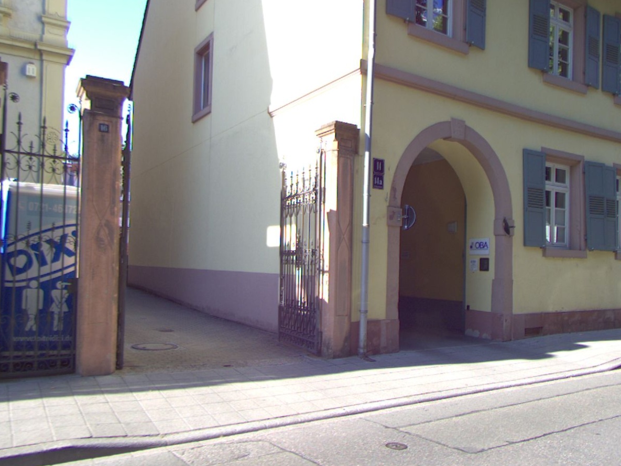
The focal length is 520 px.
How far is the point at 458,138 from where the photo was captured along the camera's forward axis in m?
9.96

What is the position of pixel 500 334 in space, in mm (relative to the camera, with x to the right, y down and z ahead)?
(3711, 1902, 10152)

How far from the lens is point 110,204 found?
248 inches

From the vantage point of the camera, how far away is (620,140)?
12.7 m

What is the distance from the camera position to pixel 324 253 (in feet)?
26.2

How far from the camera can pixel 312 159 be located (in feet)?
30.7

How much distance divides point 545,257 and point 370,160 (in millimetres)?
5032

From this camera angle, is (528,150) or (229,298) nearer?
(528,150)

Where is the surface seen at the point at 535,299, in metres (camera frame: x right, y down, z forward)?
(4.65, 1.33, 10.76)

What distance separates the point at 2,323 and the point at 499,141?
8.96 meters

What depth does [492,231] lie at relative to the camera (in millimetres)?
10372

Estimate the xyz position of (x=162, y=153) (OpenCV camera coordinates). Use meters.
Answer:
(-4.88, -2.51, 16.97)

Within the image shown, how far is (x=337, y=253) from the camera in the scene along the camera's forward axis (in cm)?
803

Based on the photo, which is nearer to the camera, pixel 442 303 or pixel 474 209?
pixel 474 209

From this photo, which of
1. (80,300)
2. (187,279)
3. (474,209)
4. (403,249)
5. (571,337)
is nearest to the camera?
(80,300)

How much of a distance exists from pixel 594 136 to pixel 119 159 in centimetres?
1061

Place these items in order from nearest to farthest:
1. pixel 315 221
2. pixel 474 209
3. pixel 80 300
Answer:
pixel 80 300 → pixel 315 221 → pixel 474 209

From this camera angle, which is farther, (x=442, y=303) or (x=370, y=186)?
(x=442, y=303)

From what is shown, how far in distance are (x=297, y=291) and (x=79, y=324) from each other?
381 centimetres

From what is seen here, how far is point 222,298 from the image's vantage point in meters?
12.5

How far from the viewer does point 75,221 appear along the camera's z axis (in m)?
6.09

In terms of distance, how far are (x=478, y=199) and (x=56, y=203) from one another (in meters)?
7.88

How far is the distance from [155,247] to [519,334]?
11.7 m
